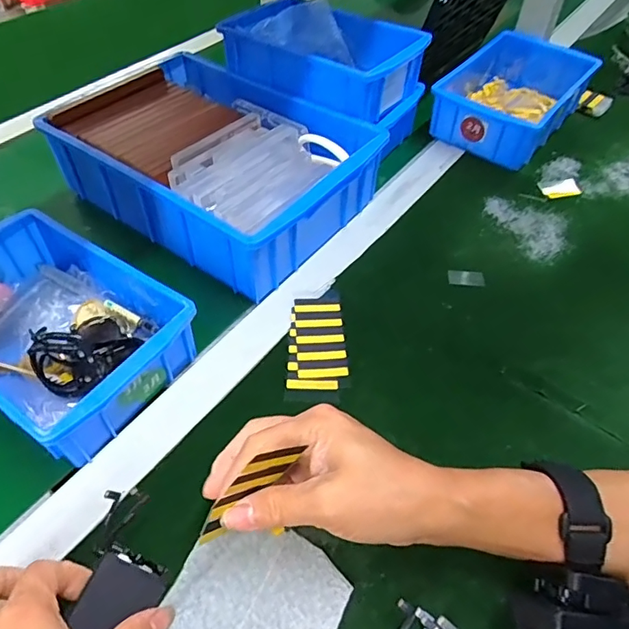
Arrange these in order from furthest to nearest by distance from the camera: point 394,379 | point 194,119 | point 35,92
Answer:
1. point 35,92
2. point 194,119
3. point 394,379

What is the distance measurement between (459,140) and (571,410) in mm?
360

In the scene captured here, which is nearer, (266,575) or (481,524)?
(481,524)

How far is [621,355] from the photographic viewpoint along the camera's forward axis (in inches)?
16.46

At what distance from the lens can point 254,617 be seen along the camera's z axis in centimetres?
29.5

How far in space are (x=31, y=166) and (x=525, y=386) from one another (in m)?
0.562

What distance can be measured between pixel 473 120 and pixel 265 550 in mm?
500

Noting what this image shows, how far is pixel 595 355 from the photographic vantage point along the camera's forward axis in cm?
41.7

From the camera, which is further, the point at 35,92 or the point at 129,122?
the point at 35,92

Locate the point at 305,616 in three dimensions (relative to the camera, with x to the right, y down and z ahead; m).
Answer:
(-0.005, 0.178, 0.295)

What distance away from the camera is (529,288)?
45.8 centimetres

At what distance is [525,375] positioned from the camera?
404mm

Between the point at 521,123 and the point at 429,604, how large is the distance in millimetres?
480

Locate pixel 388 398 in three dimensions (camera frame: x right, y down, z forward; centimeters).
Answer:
(5.8, 6.6, 39.4)

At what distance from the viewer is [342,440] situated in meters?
0.262

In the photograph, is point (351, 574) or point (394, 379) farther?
point (394, 379)

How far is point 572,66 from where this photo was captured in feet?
2.045

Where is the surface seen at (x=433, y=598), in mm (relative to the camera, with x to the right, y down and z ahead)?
(71, 169, 299)

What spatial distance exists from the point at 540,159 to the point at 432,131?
135 mm

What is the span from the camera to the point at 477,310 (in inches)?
17.59

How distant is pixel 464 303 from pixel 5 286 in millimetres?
399

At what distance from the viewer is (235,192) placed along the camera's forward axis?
428 millimetres

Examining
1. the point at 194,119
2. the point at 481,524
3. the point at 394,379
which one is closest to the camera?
the point at 481,524
